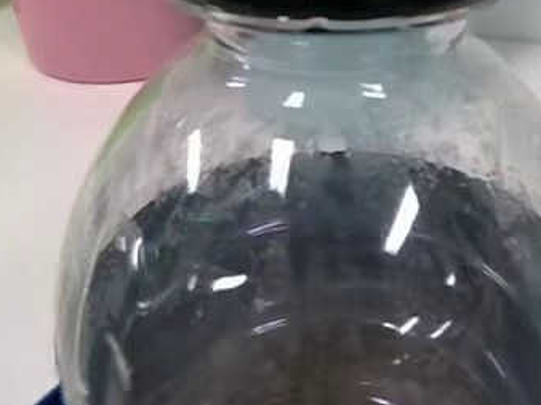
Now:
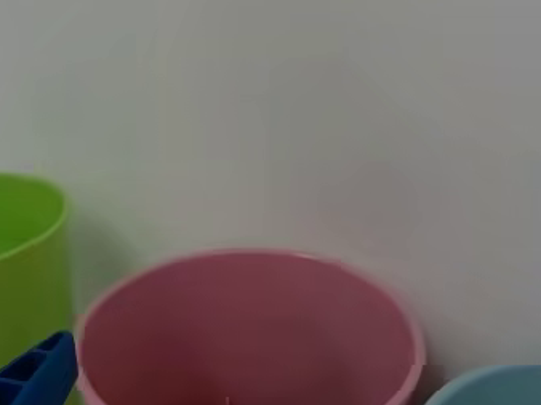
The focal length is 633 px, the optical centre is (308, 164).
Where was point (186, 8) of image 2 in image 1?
out of view
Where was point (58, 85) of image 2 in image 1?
out of view
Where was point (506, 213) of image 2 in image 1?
out of view
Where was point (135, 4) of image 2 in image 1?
out of view
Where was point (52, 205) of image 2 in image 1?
out of view
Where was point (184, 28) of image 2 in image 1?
out of view
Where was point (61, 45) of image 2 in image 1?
out of view
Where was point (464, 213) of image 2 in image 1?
out of view
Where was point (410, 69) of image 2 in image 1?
out of view
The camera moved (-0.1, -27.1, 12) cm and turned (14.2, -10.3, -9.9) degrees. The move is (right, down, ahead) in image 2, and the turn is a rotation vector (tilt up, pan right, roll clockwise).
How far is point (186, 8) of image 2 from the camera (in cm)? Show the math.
In image 1: out of view, so can't triangulate
Depth by eye ≈ 38.9 cm
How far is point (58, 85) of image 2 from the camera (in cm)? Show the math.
In image 1: out of view, so can't triangulate
Depth by eye ≈ 47.7 cm
